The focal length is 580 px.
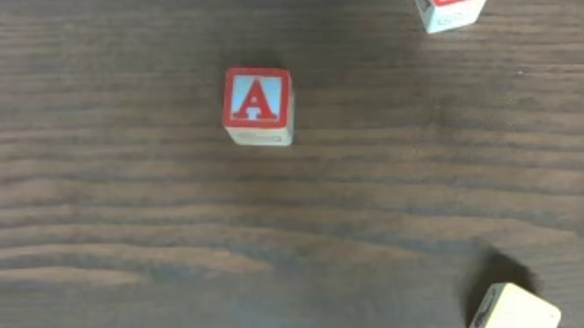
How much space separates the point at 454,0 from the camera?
11.44 inches

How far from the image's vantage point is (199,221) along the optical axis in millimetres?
306

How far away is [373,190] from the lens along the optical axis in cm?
30.2

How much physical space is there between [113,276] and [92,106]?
0.088 m

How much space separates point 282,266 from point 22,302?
12.3 cm

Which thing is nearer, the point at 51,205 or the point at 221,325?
the point at 221,325

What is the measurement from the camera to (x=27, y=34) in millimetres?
336

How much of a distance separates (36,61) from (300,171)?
14.7cm

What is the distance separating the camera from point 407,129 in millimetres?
308

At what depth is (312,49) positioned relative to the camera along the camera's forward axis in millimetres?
323

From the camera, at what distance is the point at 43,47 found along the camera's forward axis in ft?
1.096

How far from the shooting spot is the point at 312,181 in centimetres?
30.6

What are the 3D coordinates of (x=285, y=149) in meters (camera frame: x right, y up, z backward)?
(-0.002, 0.007, -0.311)

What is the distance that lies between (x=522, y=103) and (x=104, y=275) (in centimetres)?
23.3

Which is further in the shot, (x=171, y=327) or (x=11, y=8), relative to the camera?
(x=11, y=8)

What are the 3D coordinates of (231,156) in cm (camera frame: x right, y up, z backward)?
(-2.9, 0.3, -31.2)
